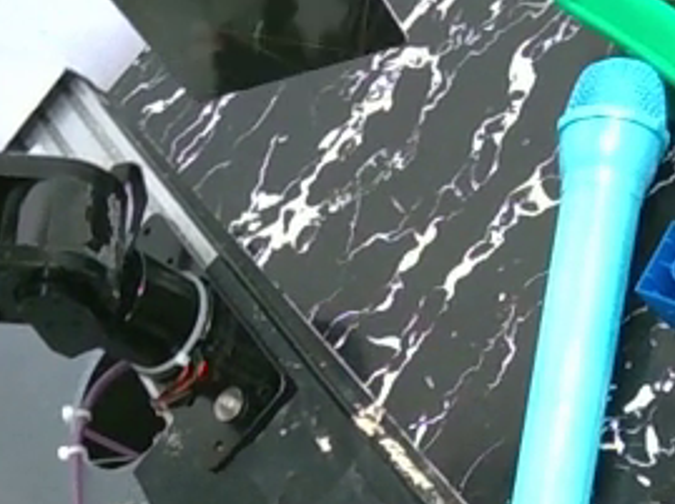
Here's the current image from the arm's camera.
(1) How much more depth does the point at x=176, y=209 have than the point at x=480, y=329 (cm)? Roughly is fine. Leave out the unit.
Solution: 19
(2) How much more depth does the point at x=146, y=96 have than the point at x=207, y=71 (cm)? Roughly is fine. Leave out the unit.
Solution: 47
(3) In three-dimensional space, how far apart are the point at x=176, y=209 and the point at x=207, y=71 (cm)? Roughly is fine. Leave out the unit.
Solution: 39
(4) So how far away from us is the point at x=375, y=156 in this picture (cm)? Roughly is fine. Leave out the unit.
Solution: 58
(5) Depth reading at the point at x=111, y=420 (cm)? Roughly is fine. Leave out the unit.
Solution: 62
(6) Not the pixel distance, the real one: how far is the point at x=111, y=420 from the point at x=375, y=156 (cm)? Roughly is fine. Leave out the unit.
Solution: 23
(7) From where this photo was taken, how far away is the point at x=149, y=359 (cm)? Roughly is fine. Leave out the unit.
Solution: 56
